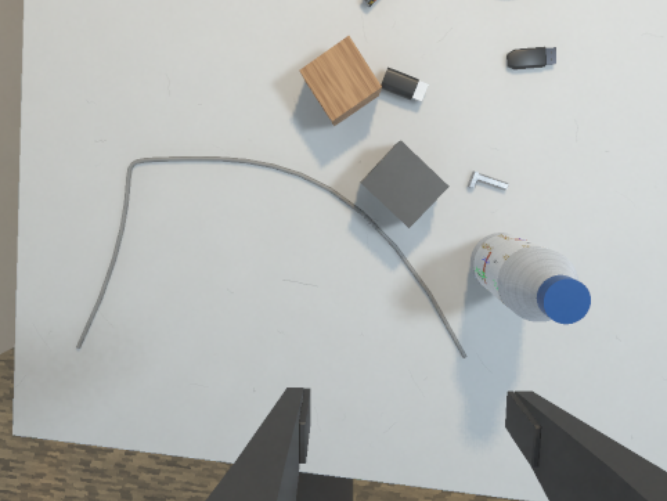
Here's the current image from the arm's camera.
Input: I want to know how far the hex key at pixel 486,180 is from the camera.
1: 184.3 cm
2: 93.2 cm
3: 364.7 cm
4: 47.1 cm
Output: 4
Input: I want to know how far the plug at pixel 403,85 is from the camera.
1: 23.7 cm
2: 45.4 cm
Output: 2
Input: I want to know how far the bottle at pixel 530,278 is from the camera.
1: 35.8 cm
2: 19.3 cm
Output: 1
Input: I want to know how far the block at pixel 404,184 is from the camera.
1: 20.7 cm
2: 29.8 cm
3: 61.6 cm
4: 42.8 cm
Output: 4
Input: I want to know how far the spot at pixel 157,148 is from the camera.
1: 225.9 cm
2: 104.6 cm
3: 48.5 cm
Output: 3
Input: I want to know how far the spot at pixel 86,461 is from the camera.
1: 80.0 cm
2: 152.2 cm
Output: 2
